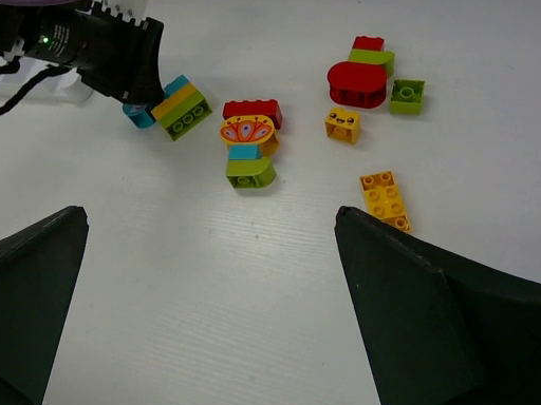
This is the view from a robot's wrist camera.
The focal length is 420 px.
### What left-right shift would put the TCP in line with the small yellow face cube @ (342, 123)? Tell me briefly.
Looks like 0.136 m to the right.

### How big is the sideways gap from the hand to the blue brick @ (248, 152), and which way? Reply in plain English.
0.041 m to the right to line up with the blue brick @ (248, 152).

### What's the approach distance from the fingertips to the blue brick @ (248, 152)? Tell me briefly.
Still 0.214 m.

